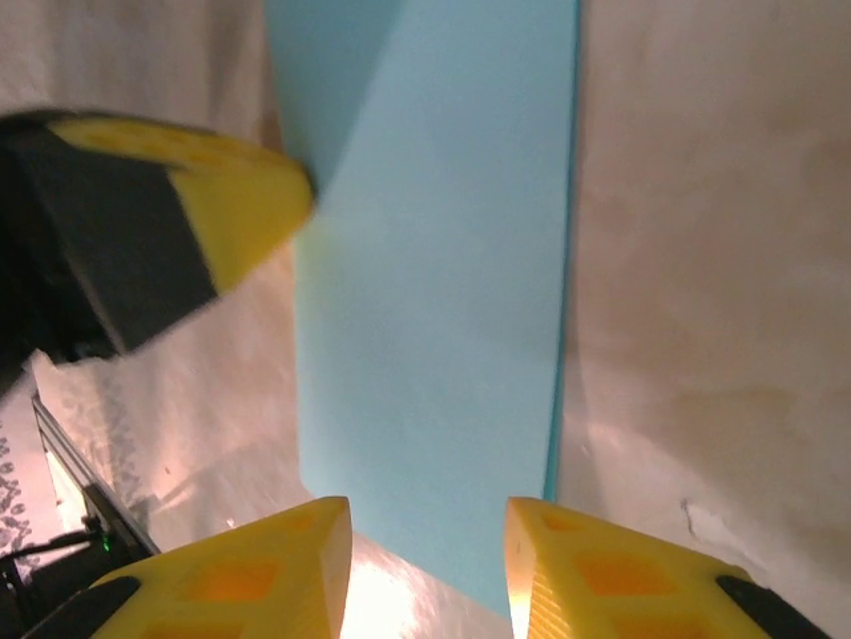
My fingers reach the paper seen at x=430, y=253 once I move 0.001 metres to the right, 0.031 metres up and 0.057 metres forward.
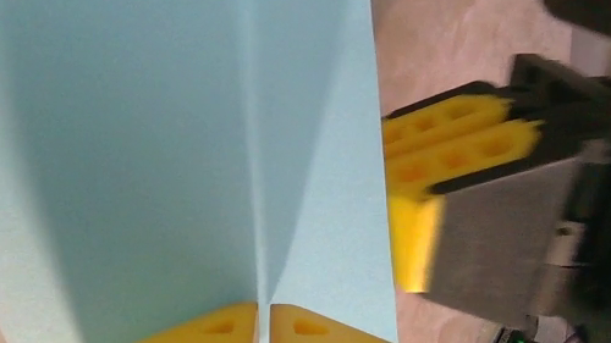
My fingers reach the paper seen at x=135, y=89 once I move 0.023 metres to the left, 0.045 metres up and 0.011 metres forward.
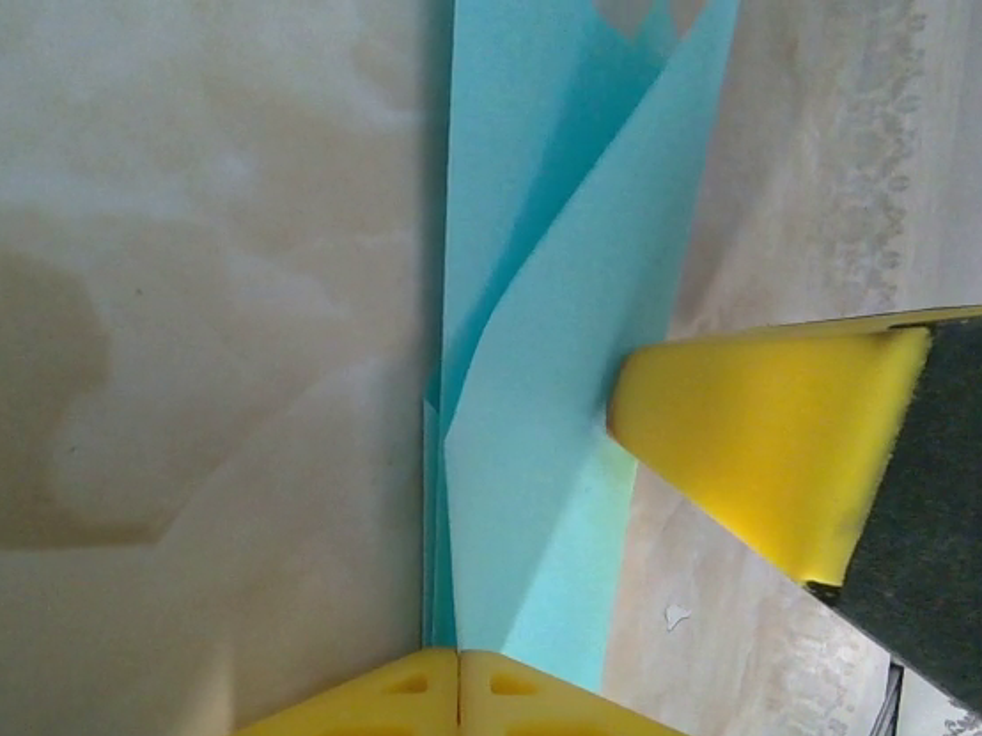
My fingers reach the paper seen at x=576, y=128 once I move 0.017 metres to the right, 0.067 metres up and 0.043 metres forward.
